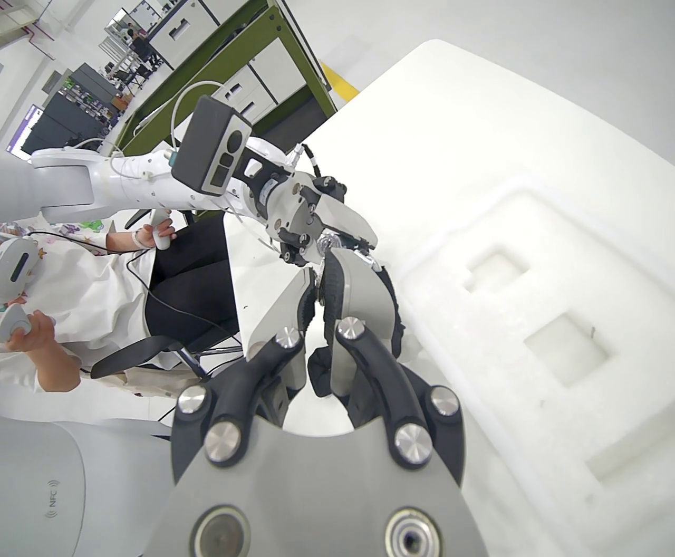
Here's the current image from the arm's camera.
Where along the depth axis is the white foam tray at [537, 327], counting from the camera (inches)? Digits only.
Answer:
8.9
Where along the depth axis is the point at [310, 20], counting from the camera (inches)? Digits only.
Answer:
96.4
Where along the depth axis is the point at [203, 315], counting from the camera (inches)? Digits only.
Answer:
25.4
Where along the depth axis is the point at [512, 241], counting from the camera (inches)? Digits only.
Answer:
10.5
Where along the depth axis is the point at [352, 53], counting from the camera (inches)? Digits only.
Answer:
70.1
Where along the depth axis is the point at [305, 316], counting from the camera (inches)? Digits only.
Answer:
4.2
